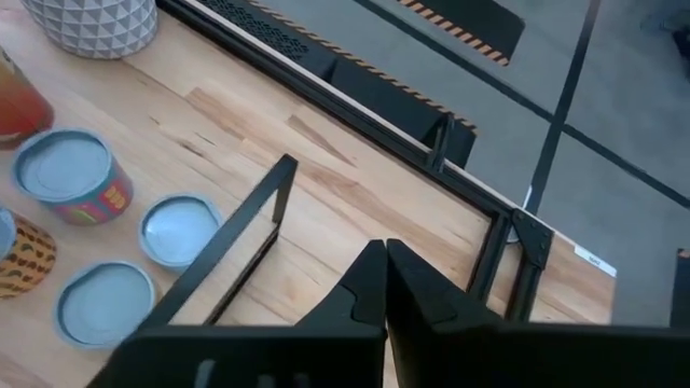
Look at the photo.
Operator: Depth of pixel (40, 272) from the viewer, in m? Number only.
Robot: 0.28
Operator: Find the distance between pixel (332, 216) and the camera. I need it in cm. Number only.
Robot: 42
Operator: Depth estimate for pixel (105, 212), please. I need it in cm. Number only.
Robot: 31
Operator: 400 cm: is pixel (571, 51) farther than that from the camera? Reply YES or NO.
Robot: NO.
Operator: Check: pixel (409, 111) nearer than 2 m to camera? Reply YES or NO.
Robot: YES.
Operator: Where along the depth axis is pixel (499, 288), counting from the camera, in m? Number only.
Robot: 0.43
